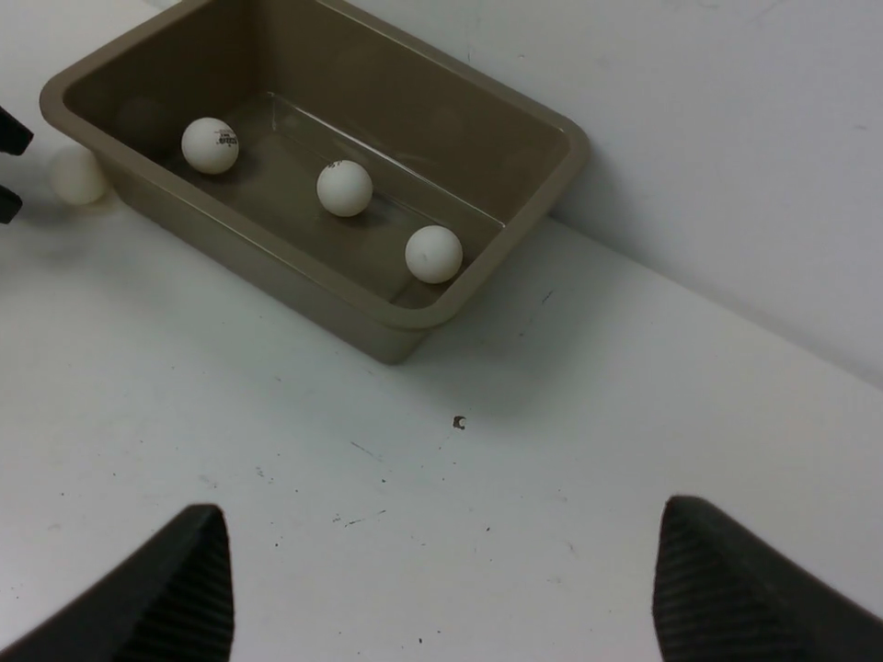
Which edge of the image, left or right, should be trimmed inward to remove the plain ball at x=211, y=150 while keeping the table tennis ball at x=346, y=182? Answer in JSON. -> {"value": "left"}
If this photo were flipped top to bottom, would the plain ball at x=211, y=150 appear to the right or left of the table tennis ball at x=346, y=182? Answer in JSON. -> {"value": "left"}
